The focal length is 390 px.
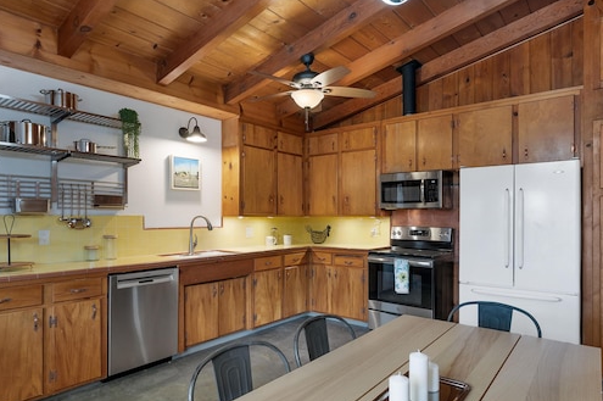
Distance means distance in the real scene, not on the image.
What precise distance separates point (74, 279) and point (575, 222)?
3.80 metres

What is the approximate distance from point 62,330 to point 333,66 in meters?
3.49

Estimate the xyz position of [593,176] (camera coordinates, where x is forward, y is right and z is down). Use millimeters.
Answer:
(3083, 2337, -191)

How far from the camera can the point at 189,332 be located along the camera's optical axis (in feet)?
11.5

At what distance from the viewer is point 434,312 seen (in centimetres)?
373

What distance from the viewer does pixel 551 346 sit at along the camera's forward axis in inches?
68.3

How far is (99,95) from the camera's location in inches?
140

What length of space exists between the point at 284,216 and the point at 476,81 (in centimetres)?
276

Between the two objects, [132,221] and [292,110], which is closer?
[132,221]

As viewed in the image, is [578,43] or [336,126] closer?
[578,43]

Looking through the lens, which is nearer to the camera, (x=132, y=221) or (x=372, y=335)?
(x=372, y=335)

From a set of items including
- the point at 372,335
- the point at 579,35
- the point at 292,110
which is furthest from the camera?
the point at 292,110

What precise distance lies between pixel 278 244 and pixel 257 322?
1.33m

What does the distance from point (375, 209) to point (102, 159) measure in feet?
9.65

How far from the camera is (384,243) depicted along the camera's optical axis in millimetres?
4856

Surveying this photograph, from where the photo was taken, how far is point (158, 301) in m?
3.26

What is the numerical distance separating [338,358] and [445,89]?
3.77m

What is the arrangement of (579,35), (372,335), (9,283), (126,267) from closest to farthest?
(372,335), (9,283), (126,267), (579,35)

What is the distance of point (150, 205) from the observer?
3906 mm

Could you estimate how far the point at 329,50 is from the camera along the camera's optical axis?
13.0ft

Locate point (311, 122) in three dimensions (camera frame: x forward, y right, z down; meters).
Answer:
(5.49, 0.14, -1.09)

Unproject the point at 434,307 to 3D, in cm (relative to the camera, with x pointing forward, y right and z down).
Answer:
(373, 130, 105)

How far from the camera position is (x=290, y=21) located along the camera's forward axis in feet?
11.2
